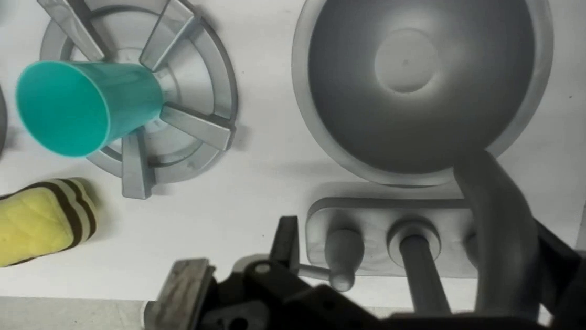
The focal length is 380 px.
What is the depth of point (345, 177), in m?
0.28
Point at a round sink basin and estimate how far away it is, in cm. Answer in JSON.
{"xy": [305, 90], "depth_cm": 25.1}
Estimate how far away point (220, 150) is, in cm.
27.1
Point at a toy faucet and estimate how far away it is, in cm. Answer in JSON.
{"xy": [424, 272], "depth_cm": 23.1}
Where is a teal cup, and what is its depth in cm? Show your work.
Position in the image: (126, 94)
Edges: (89, 62), (89, 155)
Size in pixels = 155 - 62 = 93 px
Physical size: about 5.0 cm
Depth = focal length * physical size / size in pixels = 380 * 5.0 / 93 = 20.4 cm
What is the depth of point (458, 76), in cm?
25.1
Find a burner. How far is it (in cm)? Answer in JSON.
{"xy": [225, 86], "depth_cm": 25.9}
